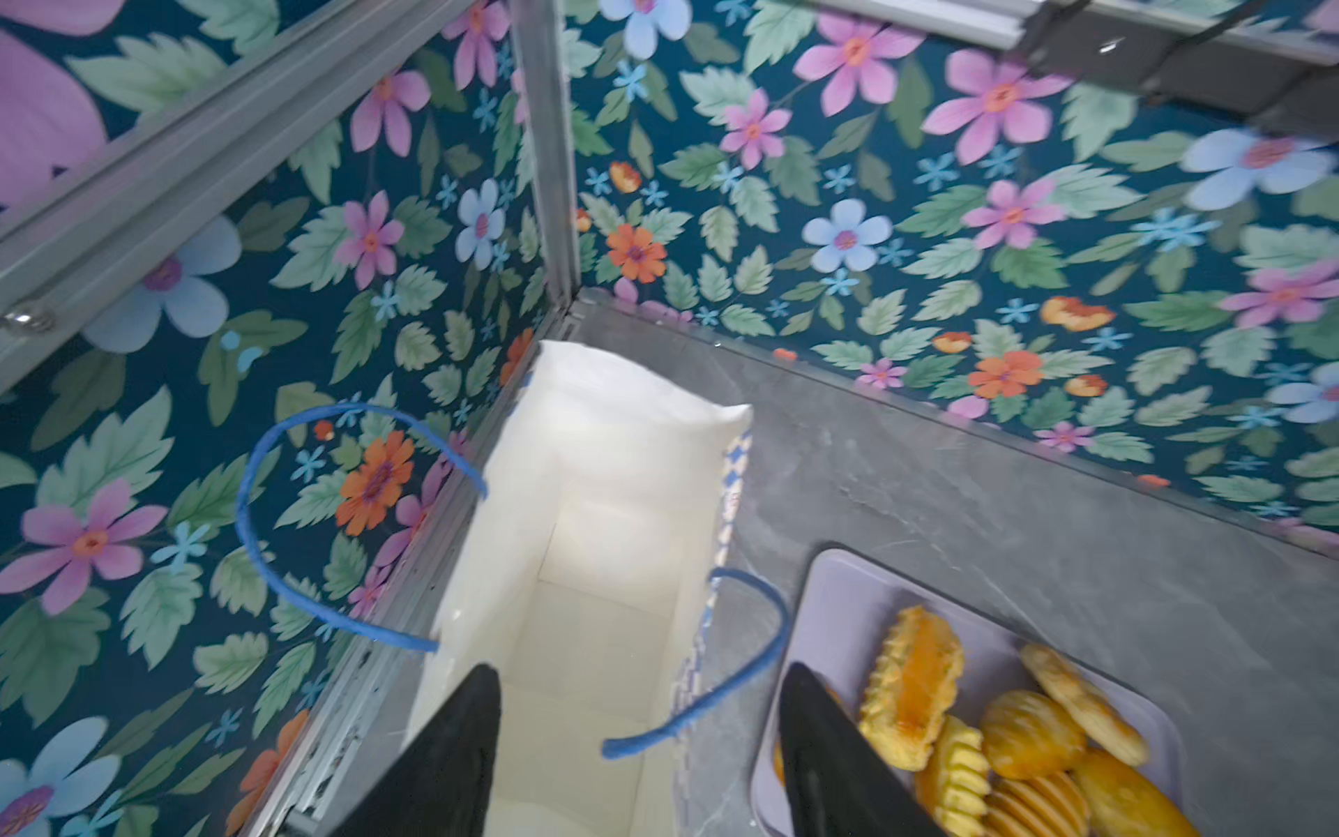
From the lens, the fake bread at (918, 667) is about 17.7 inches away.
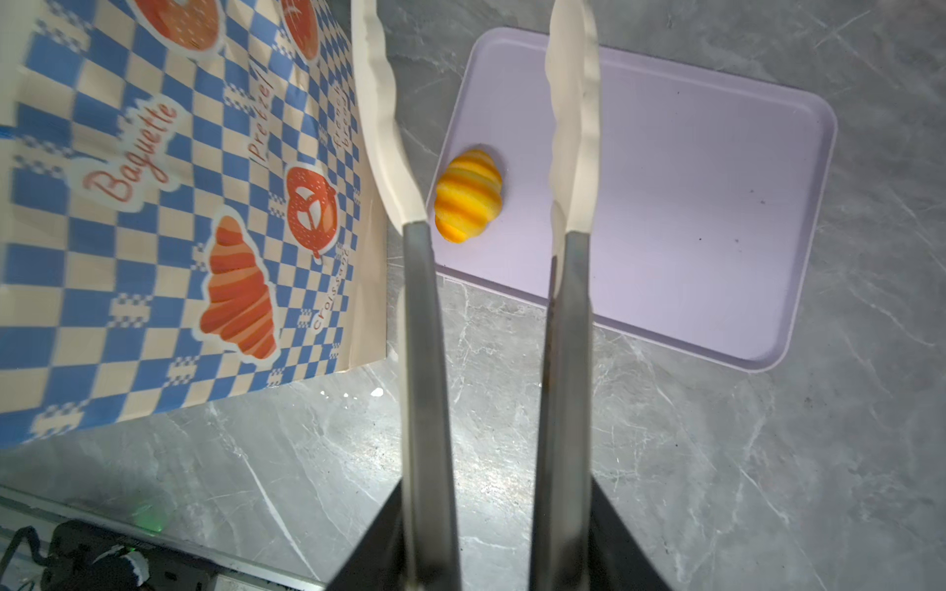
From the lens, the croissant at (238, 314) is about 6.5 inches away.
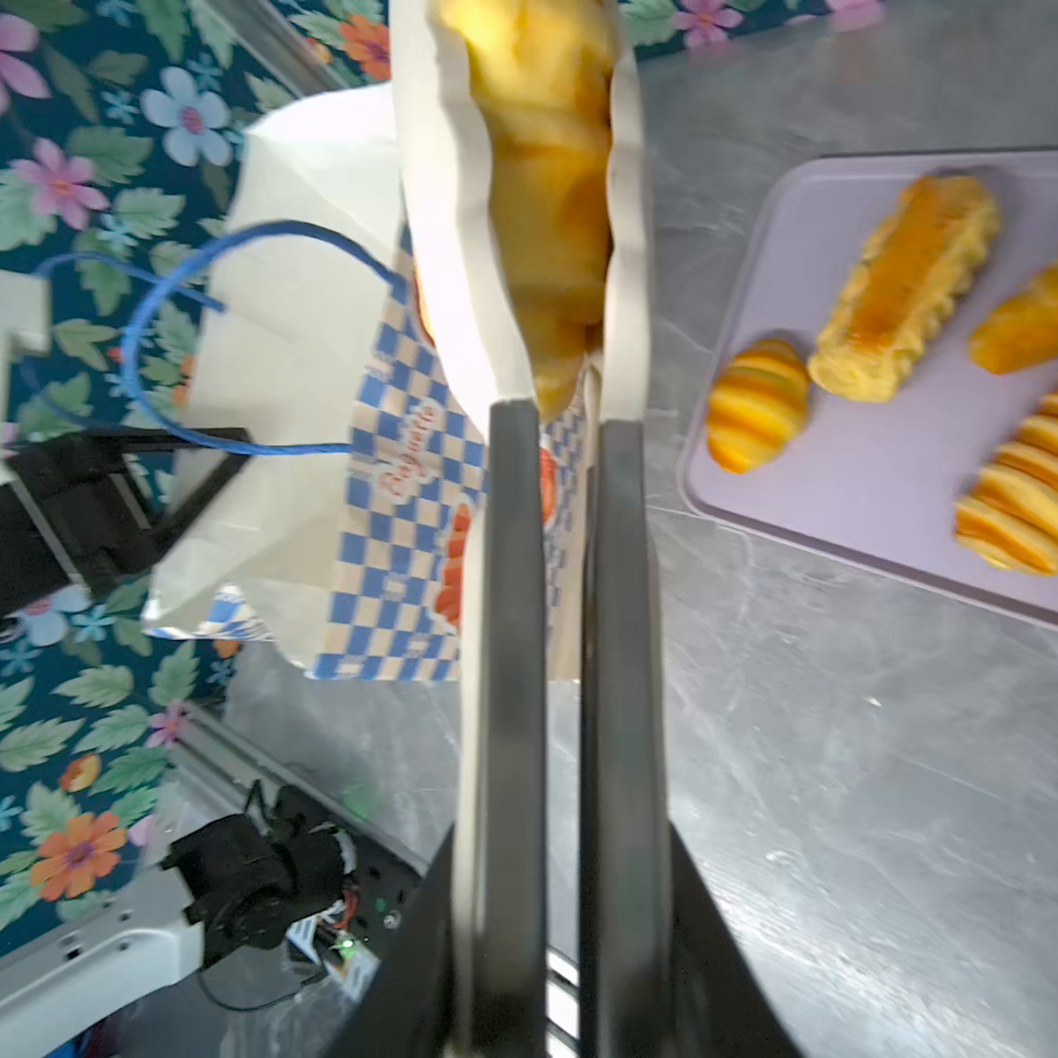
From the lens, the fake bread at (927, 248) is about 14.6 inches away.
